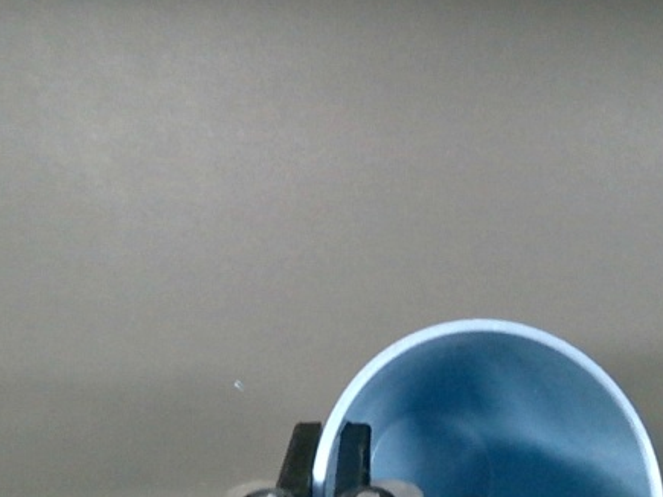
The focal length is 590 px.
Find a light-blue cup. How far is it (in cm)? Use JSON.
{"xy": [490, 410], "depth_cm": 19.3}
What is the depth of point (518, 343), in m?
0.152
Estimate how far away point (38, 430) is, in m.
0.441
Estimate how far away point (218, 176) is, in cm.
42.7
